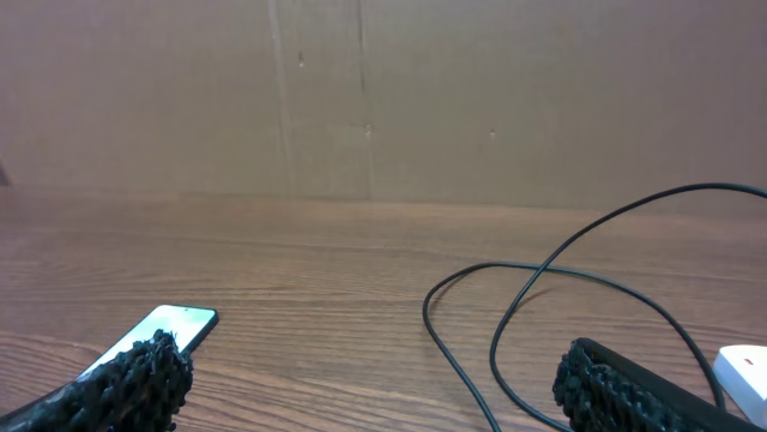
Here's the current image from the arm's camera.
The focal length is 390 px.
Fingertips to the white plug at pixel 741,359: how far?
33.7 cm
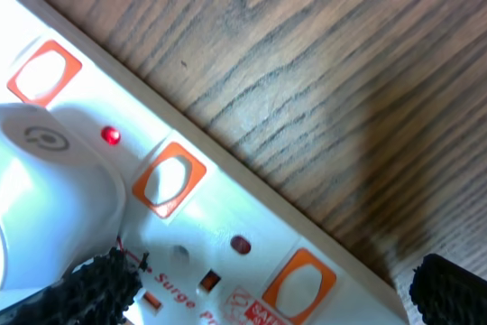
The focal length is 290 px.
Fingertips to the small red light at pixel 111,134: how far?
6.9 cm
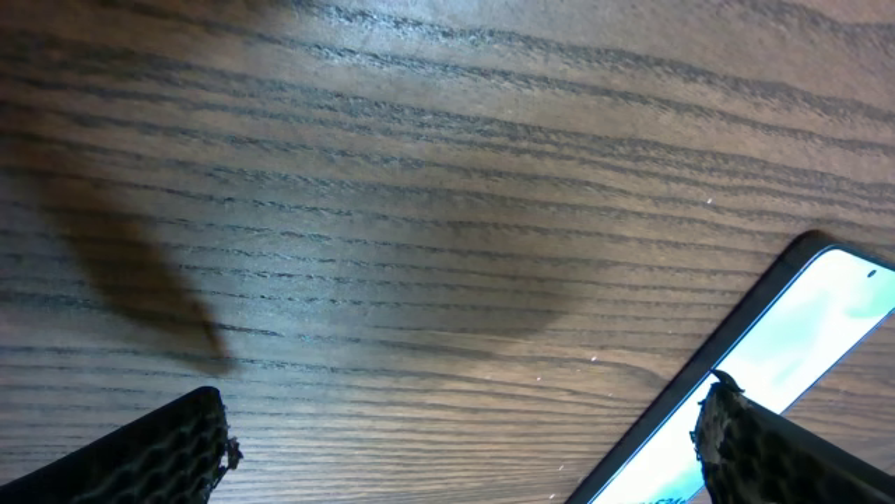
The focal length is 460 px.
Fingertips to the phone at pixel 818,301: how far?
14.3 cm
